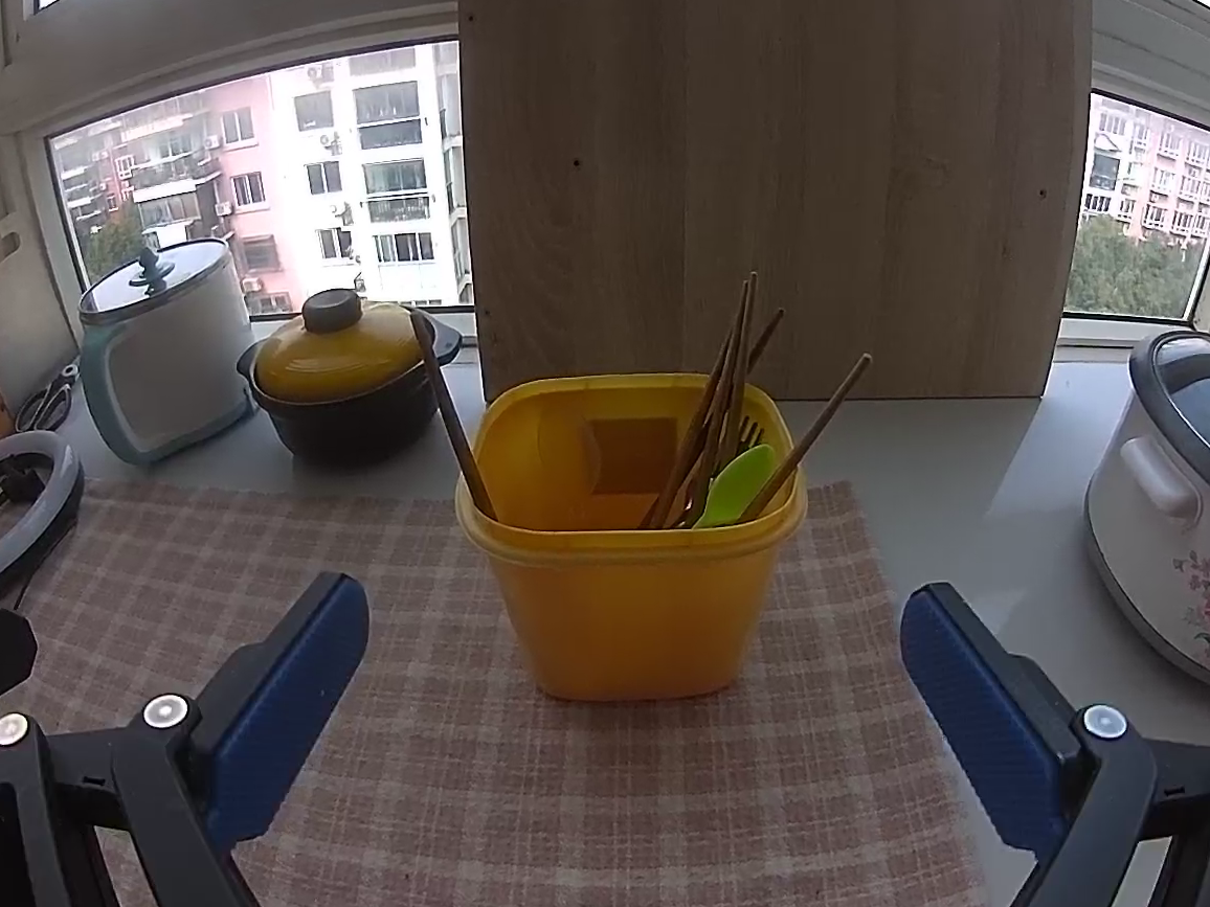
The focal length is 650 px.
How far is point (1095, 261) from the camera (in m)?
0.64
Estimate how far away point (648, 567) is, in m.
0.24
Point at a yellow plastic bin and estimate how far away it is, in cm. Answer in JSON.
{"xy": [614, 614], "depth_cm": 26.1}
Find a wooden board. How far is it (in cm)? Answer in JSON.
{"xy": [847, 114], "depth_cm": 45.7}
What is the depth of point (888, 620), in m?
0.35
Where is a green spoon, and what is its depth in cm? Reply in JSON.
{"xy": [742, 477], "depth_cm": 27.4}
